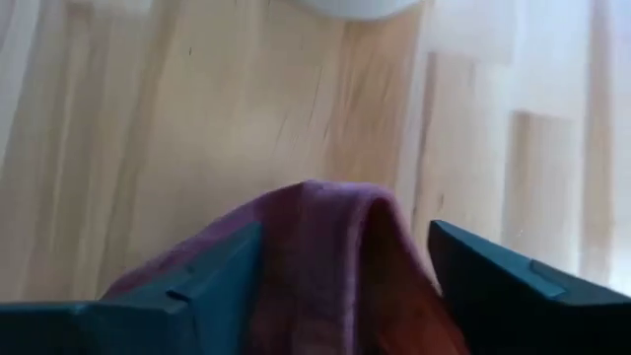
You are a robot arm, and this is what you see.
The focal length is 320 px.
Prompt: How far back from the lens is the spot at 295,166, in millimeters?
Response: 145 mm

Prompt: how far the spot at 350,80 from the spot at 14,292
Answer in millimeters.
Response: 166 mm

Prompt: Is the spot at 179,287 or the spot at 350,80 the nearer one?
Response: The spot at 179,287

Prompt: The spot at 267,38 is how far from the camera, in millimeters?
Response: 148 mm

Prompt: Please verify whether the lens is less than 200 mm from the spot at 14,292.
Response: Yep

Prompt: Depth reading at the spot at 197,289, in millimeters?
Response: 61 mm

